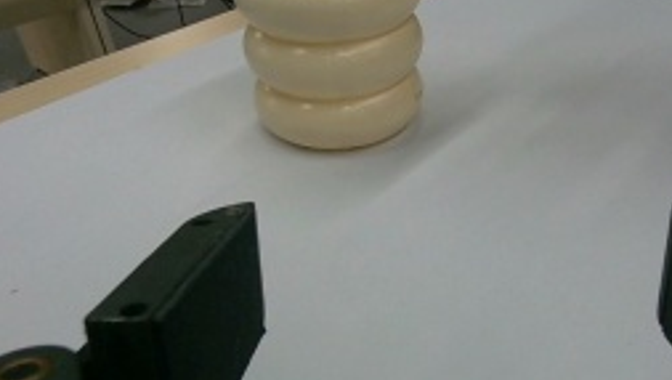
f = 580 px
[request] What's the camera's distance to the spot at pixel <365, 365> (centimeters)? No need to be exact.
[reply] approx. 22 cm
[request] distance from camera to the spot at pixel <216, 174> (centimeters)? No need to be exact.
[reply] approx. 33 cm
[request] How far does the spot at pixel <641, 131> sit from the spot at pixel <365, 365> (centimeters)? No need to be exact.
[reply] approx. 23 cm
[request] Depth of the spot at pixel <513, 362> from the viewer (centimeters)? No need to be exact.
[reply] approx. 21 cm
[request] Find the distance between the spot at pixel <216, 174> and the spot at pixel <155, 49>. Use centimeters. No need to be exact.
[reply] approx. 25 cm
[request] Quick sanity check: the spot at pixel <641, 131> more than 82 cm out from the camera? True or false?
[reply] false
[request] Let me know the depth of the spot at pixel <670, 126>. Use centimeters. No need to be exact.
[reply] approx. 34 cm
